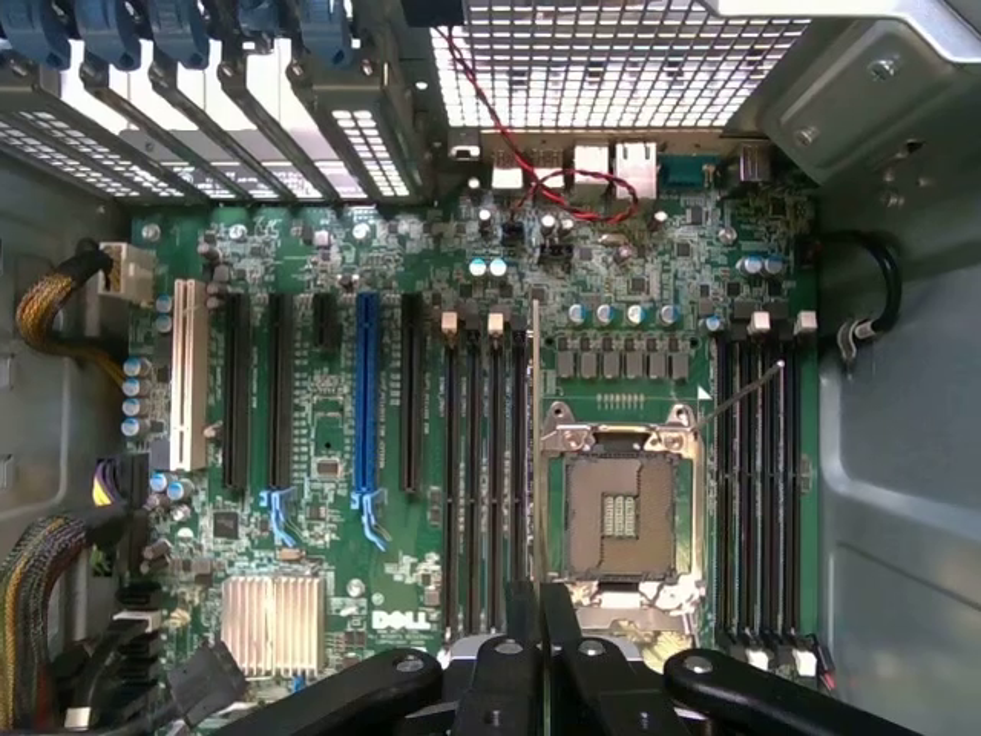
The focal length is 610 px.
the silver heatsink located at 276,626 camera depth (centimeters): 27.3
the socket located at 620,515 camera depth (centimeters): 27.6
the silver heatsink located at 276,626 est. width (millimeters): 46
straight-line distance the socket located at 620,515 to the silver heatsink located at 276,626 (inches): 6.5
